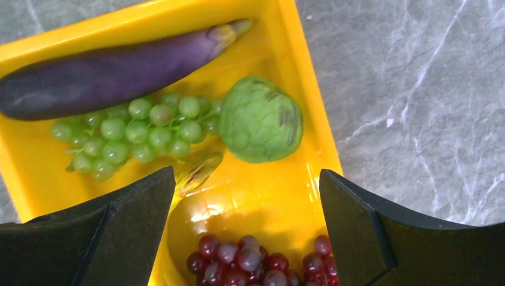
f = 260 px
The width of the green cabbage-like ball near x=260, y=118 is 3 in.
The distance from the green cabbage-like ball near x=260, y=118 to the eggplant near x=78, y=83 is 5 in.
